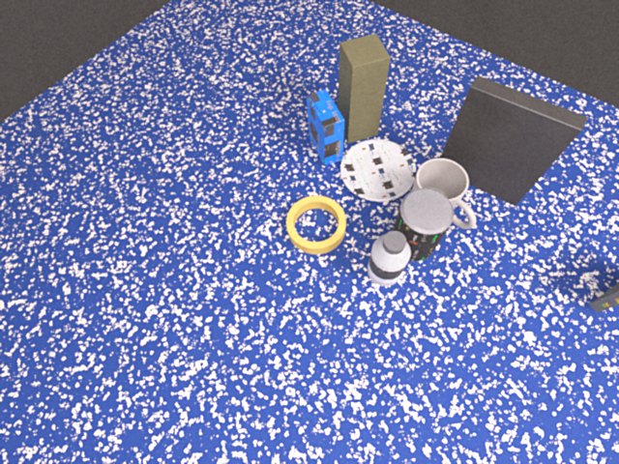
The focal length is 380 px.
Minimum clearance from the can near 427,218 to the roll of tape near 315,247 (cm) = 7.5 cm
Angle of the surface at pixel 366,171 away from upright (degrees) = 90°
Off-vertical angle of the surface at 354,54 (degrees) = 90°
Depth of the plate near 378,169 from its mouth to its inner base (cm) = 0.8 cm
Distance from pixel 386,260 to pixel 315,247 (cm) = 12.8 cm
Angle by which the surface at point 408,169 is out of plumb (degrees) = 68°
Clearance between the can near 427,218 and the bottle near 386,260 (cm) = 0.7 cm
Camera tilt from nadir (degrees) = 26°
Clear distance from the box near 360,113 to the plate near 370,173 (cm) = 1.2 cm
